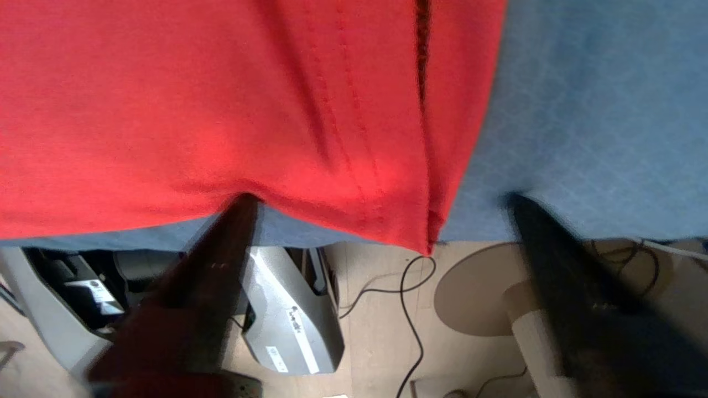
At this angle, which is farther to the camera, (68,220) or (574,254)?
(68,220)

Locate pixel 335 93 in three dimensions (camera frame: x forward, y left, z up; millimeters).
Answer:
(92, 5, 28)

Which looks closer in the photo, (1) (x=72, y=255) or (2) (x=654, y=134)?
(2) (x=654, y=134)

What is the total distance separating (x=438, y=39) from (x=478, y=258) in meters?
0.900

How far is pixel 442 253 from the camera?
0.902 m

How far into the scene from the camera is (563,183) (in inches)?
4.46

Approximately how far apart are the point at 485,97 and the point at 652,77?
1.51 inches

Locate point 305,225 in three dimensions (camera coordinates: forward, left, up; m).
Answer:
(0.143, 0.020, -0.010)

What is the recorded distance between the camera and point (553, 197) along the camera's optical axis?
0.120m

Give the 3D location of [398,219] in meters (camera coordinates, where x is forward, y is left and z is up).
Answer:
(0.120, -0.015, -0.006)

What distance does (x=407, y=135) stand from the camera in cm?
9.9

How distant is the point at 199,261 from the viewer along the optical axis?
0.085 m

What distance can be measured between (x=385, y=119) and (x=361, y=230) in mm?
45

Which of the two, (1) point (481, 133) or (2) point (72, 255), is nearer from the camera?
(1) point (481, 133)

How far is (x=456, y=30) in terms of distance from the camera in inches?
3.09

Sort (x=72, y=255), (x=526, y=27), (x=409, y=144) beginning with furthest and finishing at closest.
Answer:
(x=72, y=255) > (x=409, y=144) > (x=526, y=27)

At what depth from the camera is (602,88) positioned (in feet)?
0.282

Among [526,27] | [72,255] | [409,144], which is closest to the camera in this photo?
[526,27]

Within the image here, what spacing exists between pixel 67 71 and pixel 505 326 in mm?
1184

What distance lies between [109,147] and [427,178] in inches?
3.76

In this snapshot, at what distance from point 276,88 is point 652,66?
0.294 feet

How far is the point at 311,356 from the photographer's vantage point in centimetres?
73.6

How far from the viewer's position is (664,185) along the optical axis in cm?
11.5
